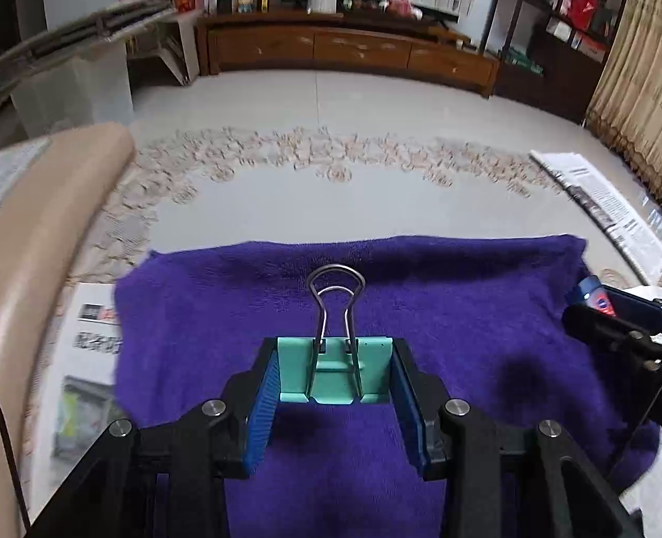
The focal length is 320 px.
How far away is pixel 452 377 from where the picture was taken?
18.3 cm

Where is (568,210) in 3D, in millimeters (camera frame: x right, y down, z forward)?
(305, -75, 324)

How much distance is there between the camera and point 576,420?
16.2cm

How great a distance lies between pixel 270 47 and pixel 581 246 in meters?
1.84

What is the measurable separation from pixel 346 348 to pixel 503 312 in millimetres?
162

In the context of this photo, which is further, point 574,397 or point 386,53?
point 386,53

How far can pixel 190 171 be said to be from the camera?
29.8 centimetres

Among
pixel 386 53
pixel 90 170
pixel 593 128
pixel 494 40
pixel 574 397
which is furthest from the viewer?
pixel 593 128

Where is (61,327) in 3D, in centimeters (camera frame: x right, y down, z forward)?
(-20.7, 4.5, 17.9)

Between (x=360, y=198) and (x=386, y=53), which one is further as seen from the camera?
(x=386, y=53)

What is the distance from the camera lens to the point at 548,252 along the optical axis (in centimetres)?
22.4

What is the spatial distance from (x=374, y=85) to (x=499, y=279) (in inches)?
66.09

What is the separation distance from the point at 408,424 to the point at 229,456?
0.05 metres

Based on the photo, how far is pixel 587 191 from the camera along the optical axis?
36.3 centimetres

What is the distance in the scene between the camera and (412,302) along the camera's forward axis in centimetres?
21.6

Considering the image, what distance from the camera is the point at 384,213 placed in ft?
0.92

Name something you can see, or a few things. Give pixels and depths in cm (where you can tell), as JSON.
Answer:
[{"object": "teal binder clip", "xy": [334, 370], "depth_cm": 11.3}, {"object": "beige bench", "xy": [11, 269]}, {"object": "purple towel", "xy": [444, 310], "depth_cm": 21.4}]

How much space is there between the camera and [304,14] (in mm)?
1334
